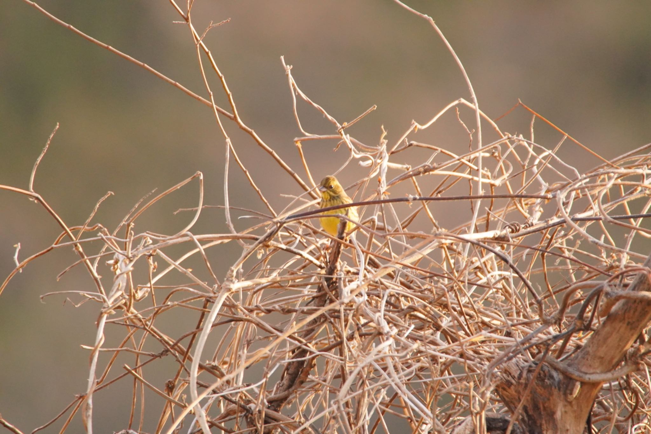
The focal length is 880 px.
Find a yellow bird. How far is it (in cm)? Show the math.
Pixel: (332, 200)
Edges: (329, 175), (346, 231)
Span in pixels = sqrt((346 - 329)^2 + (231 - 175)^2) = 59 px
True span: about 8.0 cm
Distance from the camera = focal length * true span / span in pixels = 880 * 8.0 / 59 = 119.3 cm
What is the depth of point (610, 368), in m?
0.768
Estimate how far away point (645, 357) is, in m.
0.758
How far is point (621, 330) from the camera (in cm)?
75.6
